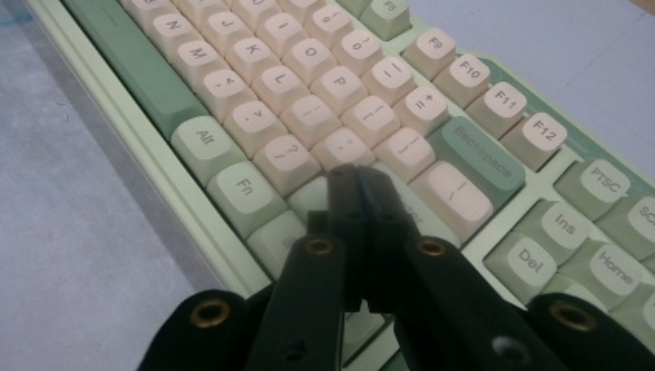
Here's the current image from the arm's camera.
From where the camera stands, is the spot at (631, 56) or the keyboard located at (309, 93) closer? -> The closer one is the keyboard located at (309, 93).
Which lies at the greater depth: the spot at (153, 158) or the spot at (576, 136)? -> The spot at (576, 136).
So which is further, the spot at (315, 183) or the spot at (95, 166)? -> the spot at (95, 166)
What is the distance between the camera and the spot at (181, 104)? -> It's roughly 119 millimetres from the lens.
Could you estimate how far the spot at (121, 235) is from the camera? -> Depth: 121 millimetres.
